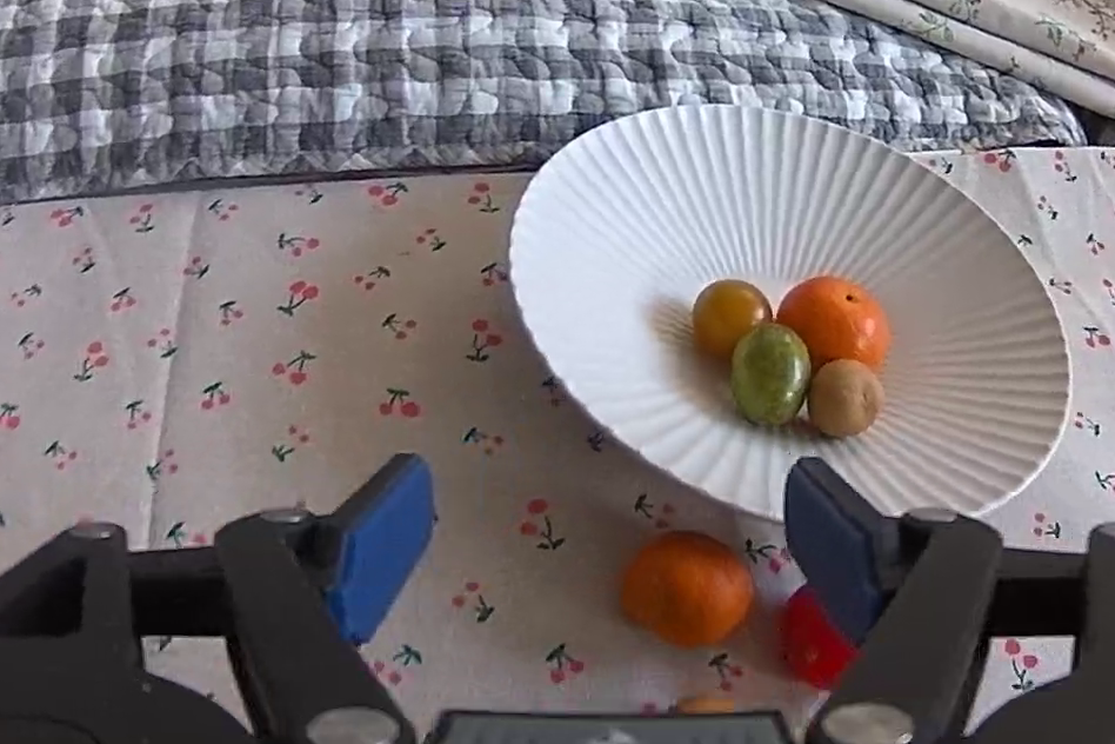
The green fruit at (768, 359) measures 2.7 cm across.
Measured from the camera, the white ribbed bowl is 35.8 cm away.
